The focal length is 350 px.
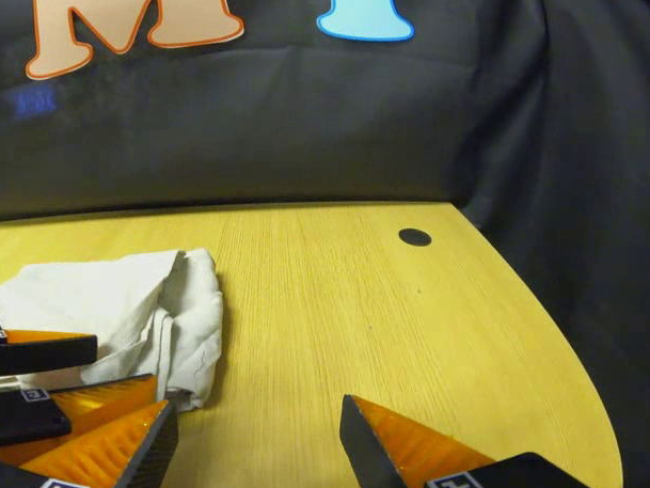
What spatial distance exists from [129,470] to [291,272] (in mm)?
401

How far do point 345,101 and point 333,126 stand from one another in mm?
54

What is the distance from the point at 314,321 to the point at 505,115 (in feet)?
1.934

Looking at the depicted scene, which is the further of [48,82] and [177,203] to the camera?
[177,203]

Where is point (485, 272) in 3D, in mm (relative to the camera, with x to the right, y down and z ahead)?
(251, 46, 489)

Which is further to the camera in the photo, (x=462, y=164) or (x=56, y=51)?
(x=462, y=164)

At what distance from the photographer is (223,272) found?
0.463 meters

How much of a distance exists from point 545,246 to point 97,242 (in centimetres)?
92.7

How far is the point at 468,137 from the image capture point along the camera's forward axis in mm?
605

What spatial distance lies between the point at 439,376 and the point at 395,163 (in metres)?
0.439

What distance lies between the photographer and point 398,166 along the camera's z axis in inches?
24.59

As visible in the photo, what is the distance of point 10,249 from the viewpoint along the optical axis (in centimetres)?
48.2

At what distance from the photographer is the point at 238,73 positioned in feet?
1.548

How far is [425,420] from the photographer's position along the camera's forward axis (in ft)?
0.897

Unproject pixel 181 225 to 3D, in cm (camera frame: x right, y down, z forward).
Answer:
(-25.6, -4.0, 57.7)

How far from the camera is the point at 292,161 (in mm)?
589

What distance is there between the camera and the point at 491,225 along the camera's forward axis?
700 mm

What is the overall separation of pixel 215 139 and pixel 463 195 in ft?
1.685

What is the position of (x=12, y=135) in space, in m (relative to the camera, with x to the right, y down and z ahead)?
(-0.578, -0.260, 0.416)

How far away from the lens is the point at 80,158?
50.2 centimetres
